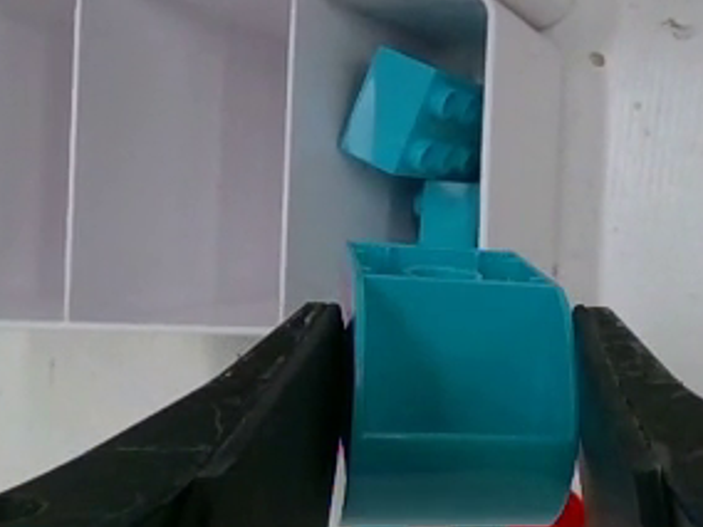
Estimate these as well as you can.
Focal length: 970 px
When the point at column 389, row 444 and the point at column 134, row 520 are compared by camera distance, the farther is the point at column 389, row 444.
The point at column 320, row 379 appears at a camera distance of 5.1 inches.
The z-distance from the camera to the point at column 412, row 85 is 10.4 inches.
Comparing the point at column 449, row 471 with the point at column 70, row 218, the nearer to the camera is the point at column 449, row 471.
